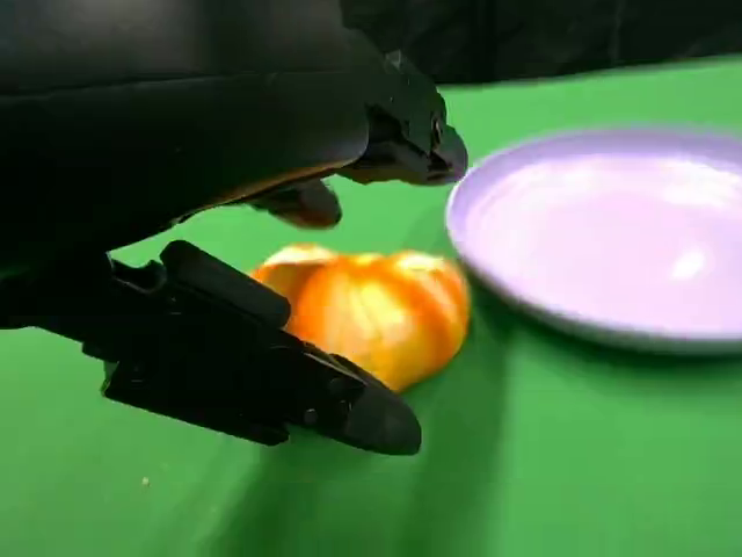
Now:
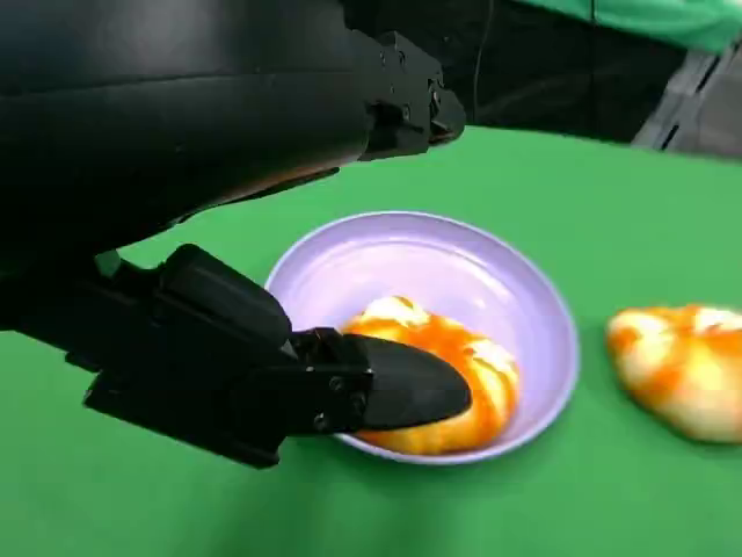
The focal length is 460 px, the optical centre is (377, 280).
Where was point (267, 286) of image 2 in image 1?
[452, 198]
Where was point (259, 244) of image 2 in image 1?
[427, 188]
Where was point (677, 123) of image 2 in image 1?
out of view
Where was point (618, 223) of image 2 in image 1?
out of view
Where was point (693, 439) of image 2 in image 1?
out of view
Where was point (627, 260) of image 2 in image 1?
out of view
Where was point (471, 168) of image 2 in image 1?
[652, 99]
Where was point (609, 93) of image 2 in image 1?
out of view
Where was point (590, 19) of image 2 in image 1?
out of view
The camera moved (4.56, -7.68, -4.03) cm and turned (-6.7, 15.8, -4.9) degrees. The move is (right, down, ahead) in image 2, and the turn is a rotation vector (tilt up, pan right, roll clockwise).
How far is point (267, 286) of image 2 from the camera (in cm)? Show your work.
In image 1: (452, 198)
Lens distortion: small
Without the rotation = (452, 198) rotated by (6.7, -15.8, 4.9) degrees = (334, 143)
Disparity in y = 143 − 286 = -143 px
Pixels from centre = 143 − 280 = -137 px
Depth = (focal length × move down − pixels from centre × move ahead) ÷ disparity = (460 × (-7.68) − (-137) × (-4.03)) ÷ (-143) = (-3532.8 − 552.11) ÷ (-143) = -4084.91 ÷ (-143) = 28.6 cm
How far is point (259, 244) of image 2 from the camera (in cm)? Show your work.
In image 1: (427, 188)
Lens distortion: small
Without the rotation = (427, 188) rotated by (6.7, -15.8, 4.9) degrees = (309, 129)
Disparity in y = 129 − 244 = -115 px
Pixels from centre = 129 − 280 = -151 px
Depth = (focal length × move down − pixels from centre × move ahead) ÷ disparity = (460 × (-7.68) − (-151) × (-4.03)) ÷ (-115) = (-3532.8 − 608.53) ÷ (-115) = -4141.33 ÷ (-115) = 36.0 cm
